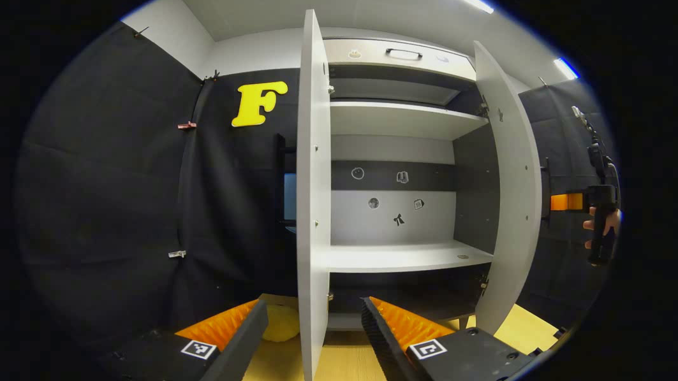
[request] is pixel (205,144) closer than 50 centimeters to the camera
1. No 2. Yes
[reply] 1
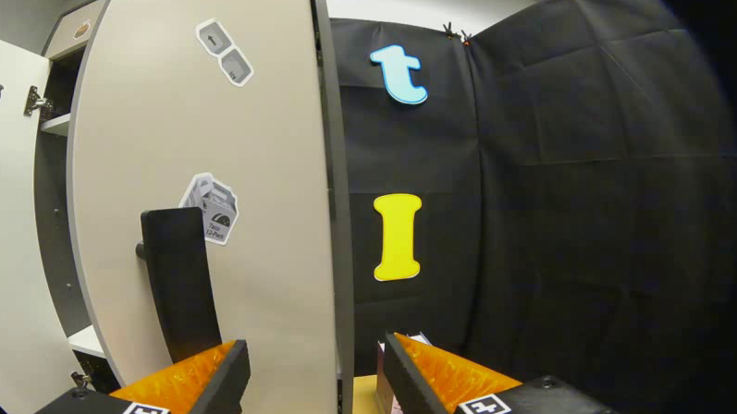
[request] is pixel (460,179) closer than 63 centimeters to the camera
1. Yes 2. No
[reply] 2
